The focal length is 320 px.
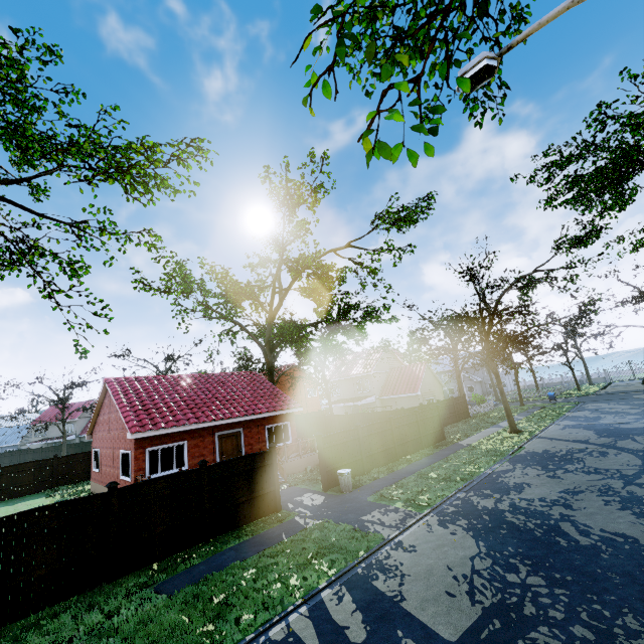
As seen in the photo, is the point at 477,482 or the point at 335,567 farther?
the point at 477,482

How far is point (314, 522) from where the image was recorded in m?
11.4

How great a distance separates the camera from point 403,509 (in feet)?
38.7

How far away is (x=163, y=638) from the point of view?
6.37 metres

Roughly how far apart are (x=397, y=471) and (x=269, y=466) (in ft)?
24.3

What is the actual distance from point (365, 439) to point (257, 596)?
1078 centimetres

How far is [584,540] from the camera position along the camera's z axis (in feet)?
26.8

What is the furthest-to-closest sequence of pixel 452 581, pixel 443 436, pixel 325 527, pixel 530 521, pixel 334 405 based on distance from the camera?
pixel 334 405 > pixel 443 436 > pixel 325 527 > pixel 530 521 > pixel 452 581

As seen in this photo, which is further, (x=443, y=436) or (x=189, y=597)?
(x=443, y=436)

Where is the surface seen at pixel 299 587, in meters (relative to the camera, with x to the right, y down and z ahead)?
(-0.55, 6.43, 7.81)

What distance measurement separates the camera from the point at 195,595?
8039 millimetres

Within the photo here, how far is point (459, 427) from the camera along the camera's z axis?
1127 inches

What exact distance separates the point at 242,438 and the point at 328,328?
17.7 m

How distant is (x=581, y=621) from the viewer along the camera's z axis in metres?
5.66

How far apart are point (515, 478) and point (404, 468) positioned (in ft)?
17.8

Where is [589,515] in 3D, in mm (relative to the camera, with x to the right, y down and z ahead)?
(7856, 5696, 9469)

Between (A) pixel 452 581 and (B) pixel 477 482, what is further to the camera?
(B) pixel 477 482

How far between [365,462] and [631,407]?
1073 inches

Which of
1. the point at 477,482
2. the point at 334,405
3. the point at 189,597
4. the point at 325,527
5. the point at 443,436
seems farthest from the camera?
the point at 334,405

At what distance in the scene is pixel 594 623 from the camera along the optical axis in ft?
18.3

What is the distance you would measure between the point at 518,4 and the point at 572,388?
6401 cm

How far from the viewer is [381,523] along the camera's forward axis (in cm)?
1081

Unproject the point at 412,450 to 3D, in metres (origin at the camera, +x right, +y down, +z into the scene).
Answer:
(5.68, 8.09, 20.31)
